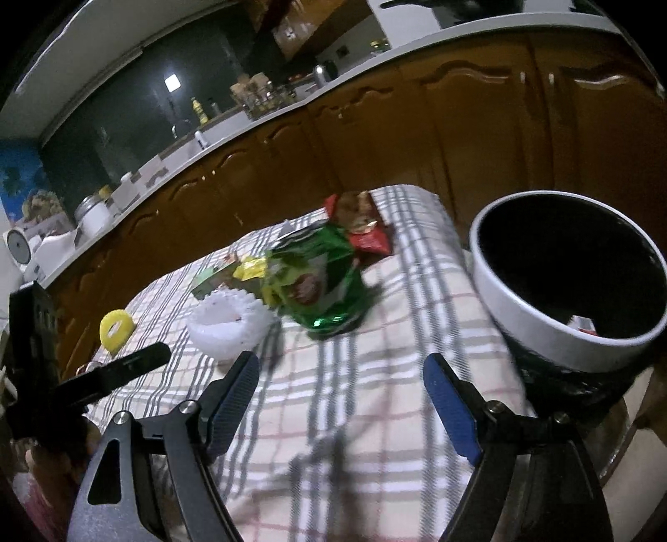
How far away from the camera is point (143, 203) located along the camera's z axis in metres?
0.981

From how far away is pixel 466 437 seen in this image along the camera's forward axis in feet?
0.218

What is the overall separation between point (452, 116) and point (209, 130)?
1492 millimetres

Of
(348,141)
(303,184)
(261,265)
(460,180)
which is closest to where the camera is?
(261,265)

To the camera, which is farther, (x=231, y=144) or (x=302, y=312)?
(x=231, y=144)

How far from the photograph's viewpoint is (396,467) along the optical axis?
104 mm

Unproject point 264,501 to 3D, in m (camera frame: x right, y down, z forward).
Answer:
(-0.043, 0.125, 0.107)

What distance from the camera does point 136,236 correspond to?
3.374 feet

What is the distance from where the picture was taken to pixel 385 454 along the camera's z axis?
0.366 ft

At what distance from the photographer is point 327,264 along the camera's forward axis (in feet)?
0.625

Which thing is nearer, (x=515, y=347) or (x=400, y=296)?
(x=515, y=347)

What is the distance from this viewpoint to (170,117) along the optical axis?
1.220 metres

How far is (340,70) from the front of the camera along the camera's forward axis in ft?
3.819

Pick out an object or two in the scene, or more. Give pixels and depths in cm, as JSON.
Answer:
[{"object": "white-rimmed black bin", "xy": [542, 325], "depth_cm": 10.4}]

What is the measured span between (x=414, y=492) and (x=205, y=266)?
503mm

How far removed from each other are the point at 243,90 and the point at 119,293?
1450mm

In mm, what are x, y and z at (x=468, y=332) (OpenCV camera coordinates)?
(79, 27, 140)

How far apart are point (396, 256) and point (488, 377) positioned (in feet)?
0.436
